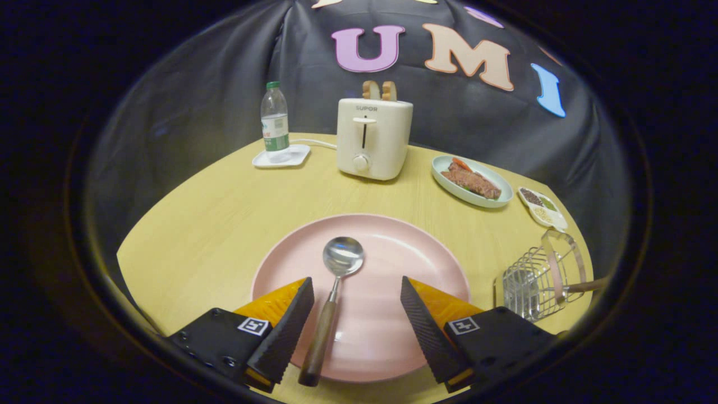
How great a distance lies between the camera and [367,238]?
0.22m

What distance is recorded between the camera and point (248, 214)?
0.26m

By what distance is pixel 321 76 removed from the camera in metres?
0.53

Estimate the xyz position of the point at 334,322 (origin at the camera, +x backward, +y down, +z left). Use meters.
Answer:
(-0.138, 0.120, 0.026)

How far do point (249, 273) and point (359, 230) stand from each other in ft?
0.49

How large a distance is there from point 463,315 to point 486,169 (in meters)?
0.45

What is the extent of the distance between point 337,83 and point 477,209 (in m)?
0.68

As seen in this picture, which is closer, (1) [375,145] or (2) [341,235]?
(2) [341,235]

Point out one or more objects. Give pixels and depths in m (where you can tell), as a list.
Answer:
- round pink plate [392,247]: 0.211 m
- pale wooden worktop [213,213]: 0.248 m
- looped handle [554,267]
- brown wooden handle [330,307]: 0.129 m

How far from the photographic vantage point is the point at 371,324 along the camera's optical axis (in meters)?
0.14

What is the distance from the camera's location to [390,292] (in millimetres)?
167

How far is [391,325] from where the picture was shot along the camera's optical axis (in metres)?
0.14

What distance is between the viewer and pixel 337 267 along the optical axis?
0.598 ft

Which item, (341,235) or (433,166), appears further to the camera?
(433,166)

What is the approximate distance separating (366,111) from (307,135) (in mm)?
409

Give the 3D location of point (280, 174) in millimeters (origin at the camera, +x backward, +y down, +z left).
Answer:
(-362, -87, 179)

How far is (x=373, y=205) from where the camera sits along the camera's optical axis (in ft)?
0.95

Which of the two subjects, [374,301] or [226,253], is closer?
[374,301]
